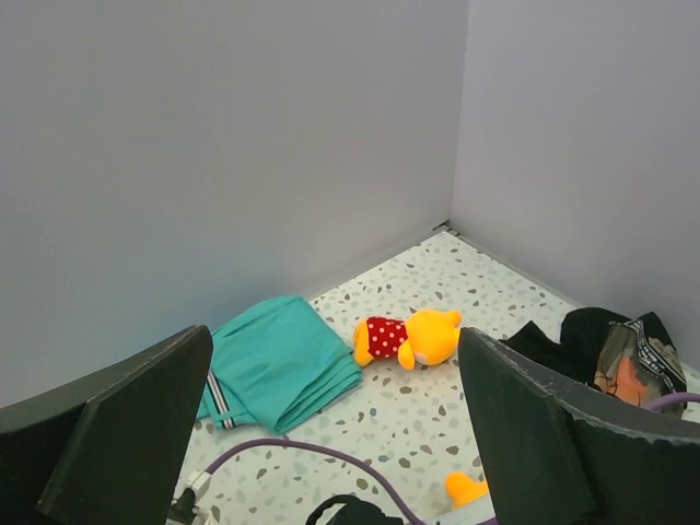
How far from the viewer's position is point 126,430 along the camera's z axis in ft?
0.303

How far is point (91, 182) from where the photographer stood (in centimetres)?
58.9

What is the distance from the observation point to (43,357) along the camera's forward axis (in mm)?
667

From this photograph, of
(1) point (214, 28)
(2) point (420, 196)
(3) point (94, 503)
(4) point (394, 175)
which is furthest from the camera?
(2) point (420, 196)

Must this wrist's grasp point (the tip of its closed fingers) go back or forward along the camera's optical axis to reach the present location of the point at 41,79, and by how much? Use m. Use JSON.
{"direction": "forward", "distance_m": 0.357}

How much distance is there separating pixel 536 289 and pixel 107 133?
33.06 inches

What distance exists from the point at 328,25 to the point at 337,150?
214mm

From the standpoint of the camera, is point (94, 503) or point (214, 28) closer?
point (94, 503)

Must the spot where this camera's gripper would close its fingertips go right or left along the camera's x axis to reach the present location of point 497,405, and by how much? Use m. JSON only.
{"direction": "right", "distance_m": 0.044}

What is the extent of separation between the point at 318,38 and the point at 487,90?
1.318ft

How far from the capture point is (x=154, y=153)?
24.50 inches

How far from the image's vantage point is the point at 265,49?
646 millimetres

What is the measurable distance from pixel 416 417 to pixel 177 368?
2.097 feet

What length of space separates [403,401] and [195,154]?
525 millimetres

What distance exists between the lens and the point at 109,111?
56.2 centimetres

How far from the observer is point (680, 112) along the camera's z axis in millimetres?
643

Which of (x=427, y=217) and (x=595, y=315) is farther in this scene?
(x=427, y=217)

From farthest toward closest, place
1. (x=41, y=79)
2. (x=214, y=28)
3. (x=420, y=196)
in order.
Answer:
(x=420, y=196)
(x=214, y=28)
(x=41, y=79)

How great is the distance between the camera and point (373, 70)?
0.782 m

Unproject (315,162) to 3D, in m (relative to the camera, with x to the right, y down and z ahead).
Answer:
(-0.078, -0.195, 0.802)

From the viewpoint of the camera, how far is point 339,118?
78.8cm

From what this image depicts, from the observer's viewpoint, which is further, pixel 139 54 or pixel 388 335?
pixel 388 335

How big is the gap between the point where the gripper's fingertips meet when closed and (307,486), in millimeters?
564

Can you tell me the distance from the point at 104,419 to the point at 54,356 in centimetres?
74.5

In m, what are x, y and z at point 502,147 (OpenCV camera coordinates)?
(0.319, -0.261, 0.931)

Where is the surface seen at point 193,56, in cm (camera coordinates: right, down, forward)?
(-22.9, -29.3, 59.0)

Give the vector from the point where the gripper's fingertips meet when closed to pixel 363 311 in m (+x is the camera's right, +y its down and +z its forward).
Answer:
(0.022, 0.070, 0.750)
